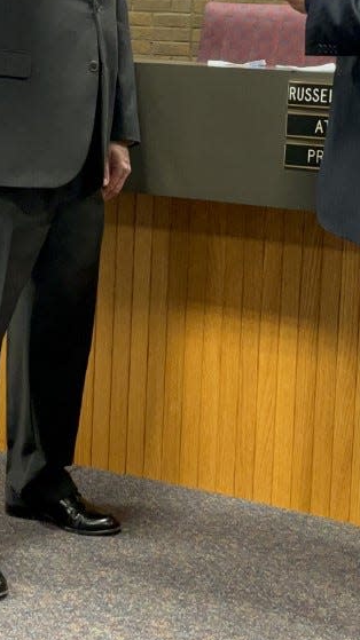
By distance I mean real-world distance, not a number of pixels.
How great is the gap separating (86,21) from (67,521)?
97cm

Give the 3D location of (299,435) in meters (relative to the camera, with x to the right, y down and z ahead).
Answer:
(0.24, 0.23, 2.51)

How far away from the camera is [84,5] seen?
2104 millimetres

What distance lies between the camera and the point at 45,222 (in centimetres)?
220

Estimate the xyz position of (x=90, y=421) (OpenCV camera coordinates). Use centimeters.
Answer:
(-20, 22, 278)

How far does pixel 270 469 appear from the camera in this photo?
256cm

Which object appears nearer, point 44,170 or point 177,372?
point 44,170

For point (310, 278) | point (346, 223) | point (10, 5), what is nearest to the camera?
point (346, 223)

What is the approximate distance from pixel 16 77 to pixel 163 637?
943 mm

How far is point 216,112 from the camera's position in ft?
7.35

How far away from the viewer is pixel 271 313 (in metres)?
2.49

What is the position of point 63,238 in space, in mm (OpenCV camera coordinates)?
(-220, -155, 2325)

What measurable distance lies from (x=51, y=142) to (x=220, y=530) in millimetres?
853

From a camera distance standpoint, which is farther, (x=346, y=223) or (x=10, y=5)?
(x=10, y=5)

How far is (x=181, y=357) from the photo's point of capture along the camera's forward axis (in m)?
2.61

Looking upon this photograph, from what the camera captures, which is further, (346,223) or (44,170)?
(44,170)

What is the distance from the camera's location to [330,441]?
248 centimetres

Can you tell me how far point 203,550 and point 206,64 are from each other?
913mm

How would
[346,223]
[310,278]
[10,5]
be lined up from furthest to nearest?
[310,278] > [10,5] > [346,223]

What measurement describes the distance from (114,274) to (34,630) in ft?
2.89

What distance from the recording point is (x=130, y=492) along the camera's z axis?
2.64 metres

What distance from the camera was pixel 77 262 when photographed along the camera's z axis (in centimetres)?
234

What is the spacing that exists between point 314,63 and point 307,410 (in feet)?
3.91
